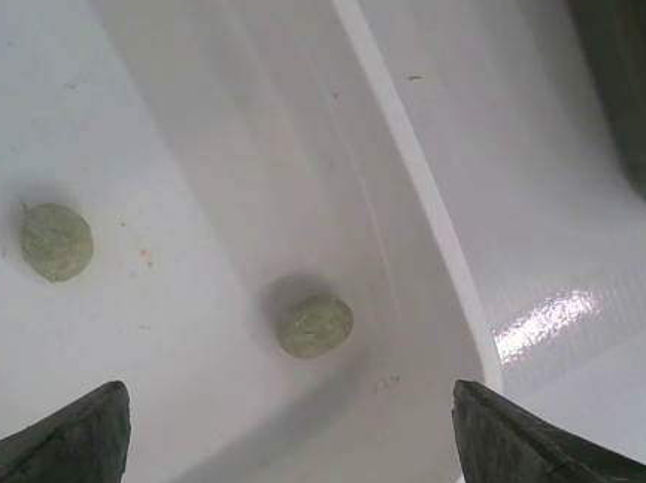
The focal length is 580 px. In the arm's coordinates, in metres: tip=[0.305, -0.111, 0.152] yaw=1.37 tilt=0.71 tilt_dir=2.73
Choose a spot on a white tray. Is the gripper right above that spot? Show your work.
White tray: at (212, 109)
Spot straight below the gripper: (245, 312)
Offset right in the image ≈ -0.013 m
Offset up in the image ≈ 0.093 m
Image right, in the arm's axes = (cos(yaw), sin(yaw)) = (cos(1.37), sin(1.37)) = (0.199, 0.980)
Image up, in the arm's axes = (-sin(yaw), cos(yaw)) = (-0.980, 0.199)
Move = offset right * image right + offset up * image up = -0.013 * (0.199, 0.980) + 0.093 * (-0.980, 0.199) = (-0.094, 0.006) m
Target = tip + move = (0.305, -0.111) + (-0.094, 0.006) = (0.211, -0.105) m
Length of the move = sqrt((-0.094)^2 + 0.006^2) = 0.094 m
Lined up (within 0.02 m)? 0.094 >= 0.02, so no
